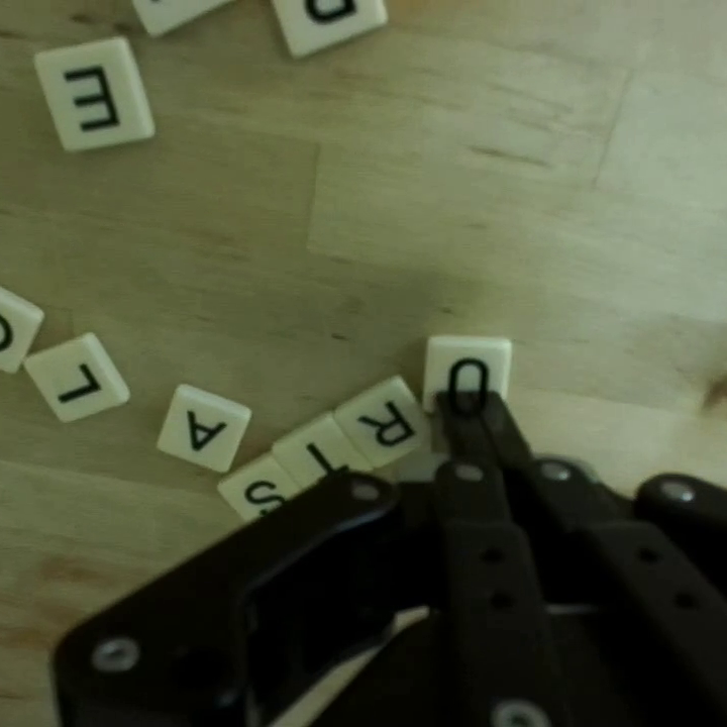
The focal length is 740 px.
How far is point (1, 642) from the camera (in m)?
0.226
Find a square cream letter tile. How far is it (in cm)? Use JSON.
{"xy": [469, 369], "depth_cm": 16.7}
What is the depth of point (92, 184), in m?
0.156
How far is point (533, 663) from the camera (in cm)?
7.5
